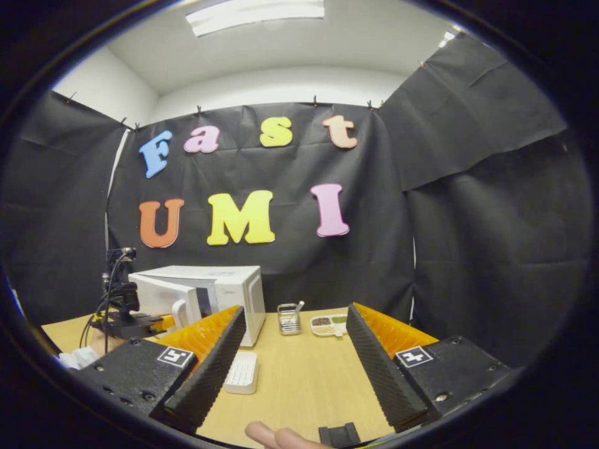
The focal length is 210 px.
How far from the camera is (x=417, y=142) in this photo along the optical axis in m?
0.819

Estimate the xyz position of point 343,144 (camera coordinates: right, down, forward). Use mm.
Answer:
(257, -518, 1047)

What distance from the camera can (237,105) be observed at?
116.4 cm

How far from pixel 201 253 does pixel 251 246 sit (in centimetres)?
28.0

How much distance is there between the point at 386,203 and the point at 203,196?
99.0 centimetres

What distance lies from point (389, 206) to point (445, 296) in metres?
0.595

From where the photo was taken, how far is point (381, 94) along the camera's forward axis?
1399 millimetres

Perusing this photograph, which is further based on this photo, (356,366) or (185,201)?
(185,201)

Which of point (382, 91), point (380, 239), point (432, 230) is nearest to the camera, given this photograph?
point (432, 230)

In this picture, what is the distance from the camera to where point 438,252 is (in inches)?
29.27

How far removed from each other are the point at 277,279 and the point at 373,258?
497 millimetres

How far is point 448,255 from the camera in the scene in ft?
2.246

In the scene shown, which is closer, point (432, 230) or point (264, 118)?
point (432, 230)

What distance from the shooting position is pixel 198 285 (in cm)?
50.7

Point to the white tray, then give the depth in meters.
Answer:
(242, 373), 0.307 meters

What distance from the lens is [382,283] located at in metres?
0.927

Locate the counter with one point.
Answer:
[300, 386]

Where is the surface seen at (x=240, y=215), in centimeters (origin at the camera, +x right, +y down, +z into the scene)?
(-30.5, -5.4, 100.0)

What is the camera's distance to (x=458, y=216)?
0.637 m
